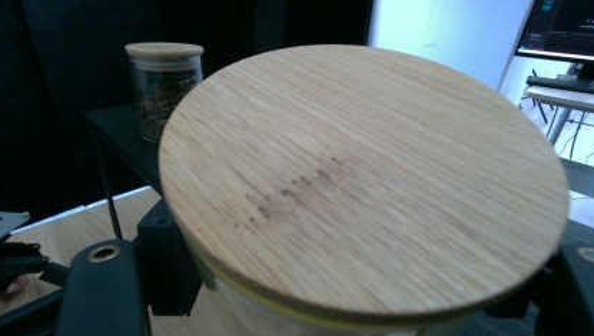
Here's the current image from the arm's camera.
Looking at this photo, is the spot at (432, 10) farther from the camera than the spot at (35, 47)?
yep
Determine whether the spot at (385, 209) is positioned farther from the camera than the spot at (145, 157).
nope
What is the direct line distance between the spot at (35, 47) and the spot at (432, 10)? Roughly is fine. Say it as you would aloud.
one thousand six hundred thirty-eight millimetres
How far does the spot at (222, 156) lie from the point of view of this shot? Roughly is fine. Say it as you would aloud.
seventy millimetres
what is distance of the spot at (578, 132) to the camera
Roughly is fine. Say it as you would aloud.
one thousand five hundred seventy-seven millimetres
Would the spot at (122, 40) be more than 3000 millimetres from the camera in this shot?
nope
